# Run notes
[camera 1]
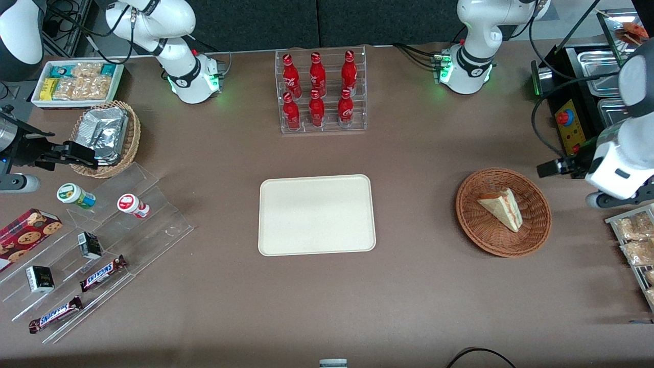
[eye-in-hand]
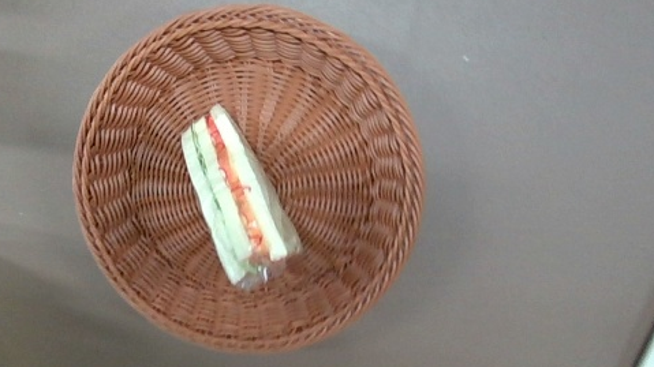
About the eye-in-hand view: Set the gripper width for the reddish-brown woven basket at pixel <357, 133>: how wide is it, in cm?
About 28.9 centimetres.
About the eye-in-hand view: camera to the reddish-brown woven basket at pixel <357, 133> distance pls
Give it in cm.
About 45.6 centimetres.
